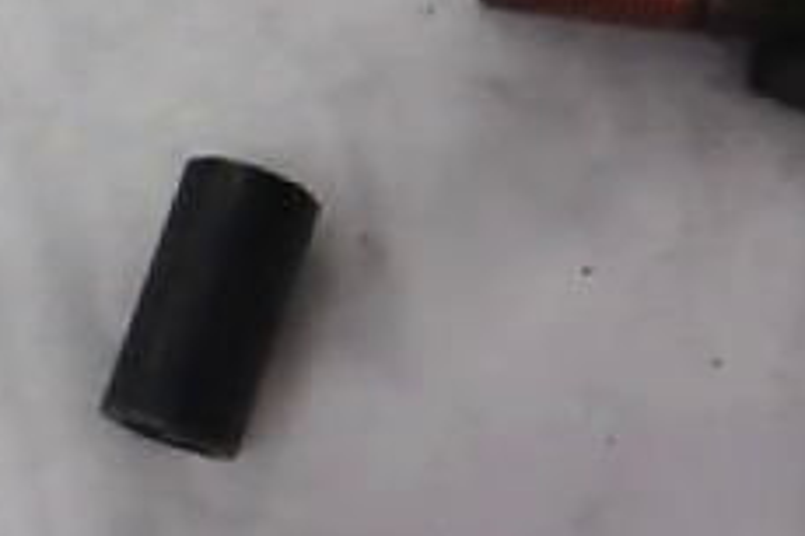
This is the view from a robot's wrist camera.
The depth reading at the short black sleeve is 8 inches.
